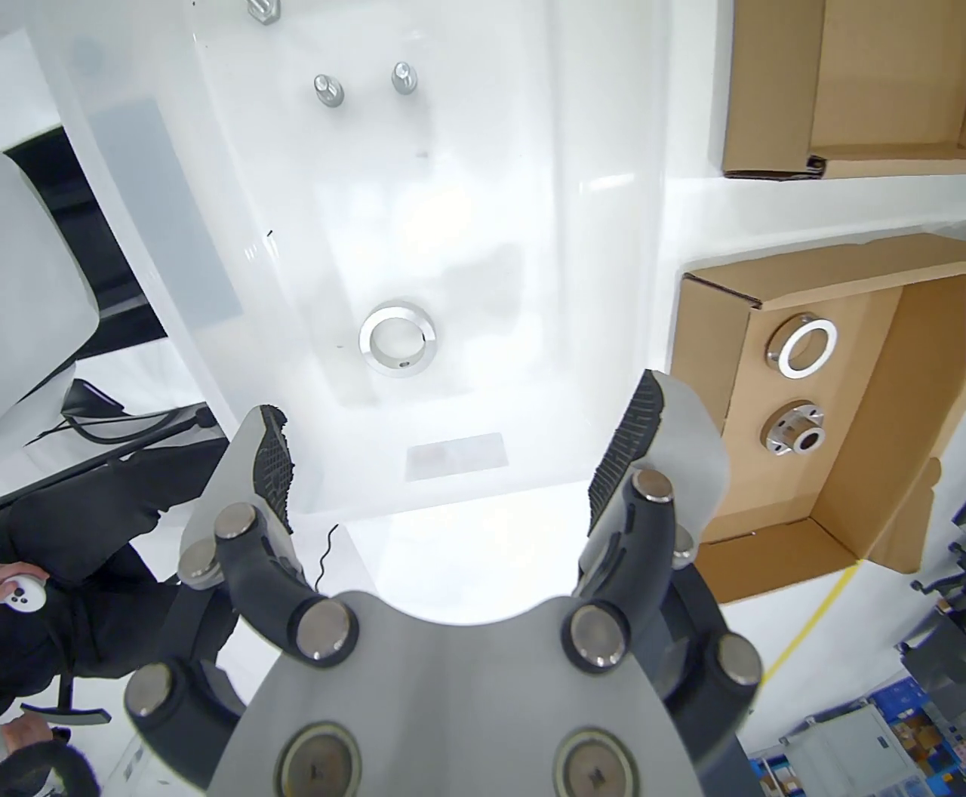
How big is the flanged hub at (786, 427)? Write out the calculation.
True size ≈ 4.7 cm
Edges: (762, 429), (823, 426)
Size in the image = √((823 - 762)² + (429 - 426)²) = 61 px
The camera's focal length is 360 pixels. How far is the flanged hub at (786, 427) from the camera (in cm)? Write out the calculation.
Depth = focal length · true size / size in the image = 360 · 4.7 / 61 = 27.7 cm
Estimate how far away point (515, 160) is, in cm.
20.0
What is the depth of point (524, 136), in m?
0.19
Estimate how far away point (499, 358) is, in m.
0.26
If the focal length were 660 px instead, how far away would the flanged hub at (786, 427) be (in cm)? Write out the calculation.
Depth = focal length · true size / size in the image = 660 · 4.7 / 61 = 50.9 cm
